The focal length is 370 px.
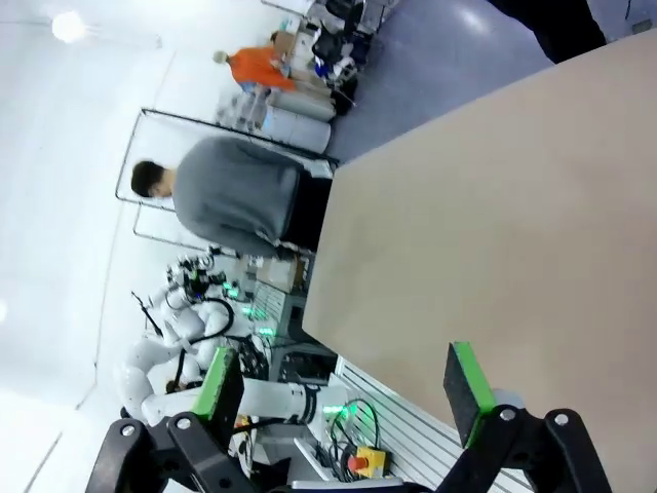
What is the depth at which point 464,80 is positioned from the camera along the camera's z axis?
217.0cm

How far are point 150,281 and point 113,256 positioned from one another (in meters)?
0.485

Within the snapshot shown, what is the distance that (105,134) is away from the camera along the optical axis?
10.699 feet

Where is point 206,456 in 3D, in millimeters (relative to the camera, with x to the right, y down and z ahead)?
(-38, 62, 98)

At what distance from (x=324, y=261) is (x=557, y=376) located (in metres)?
0.926

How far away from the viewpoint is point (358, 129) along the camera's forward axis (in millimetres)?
3716

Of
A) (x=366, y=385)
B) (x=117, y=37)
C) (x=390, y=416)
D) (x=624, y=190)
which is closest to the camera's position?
(x=624, y=190)

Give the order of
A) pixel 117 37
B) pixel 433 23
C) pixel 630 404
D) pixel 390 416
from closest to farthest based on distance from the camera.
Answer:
pixel 630 404
pixel 390 416
pixel 433 23
pixel 117 37

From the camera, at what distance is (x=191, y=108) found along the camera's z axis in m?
3.591

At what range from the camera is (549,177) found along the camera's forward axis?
0.470 metres

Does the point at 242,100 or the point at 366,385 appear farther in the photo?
the point at 242,100

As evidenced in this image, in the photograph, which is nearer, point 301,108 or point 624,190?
point 624,190

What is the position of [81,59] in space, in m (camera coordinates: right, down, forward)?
(-2.699, -2.110, 3.012)

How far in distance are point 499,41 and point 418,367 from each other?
6.998 feet

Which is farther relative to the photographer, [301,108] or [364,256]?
[301,108]

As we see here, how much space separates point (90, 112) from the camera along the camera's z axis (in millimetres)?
3162

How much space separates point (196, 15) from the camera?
336.6 centimetres

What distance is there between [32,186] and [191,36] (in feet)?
7.774

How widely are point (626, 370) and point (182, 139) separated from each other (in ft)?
13.093

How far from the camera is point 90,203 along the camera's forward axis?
129.22 inches

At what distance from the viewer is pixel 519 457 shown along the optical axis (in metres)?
0.104

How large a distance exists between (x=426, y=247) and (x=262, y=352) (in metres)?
1.805

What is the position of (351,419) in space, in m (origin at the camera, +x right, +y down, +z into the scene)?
(0.068, 0.522, 1.091)
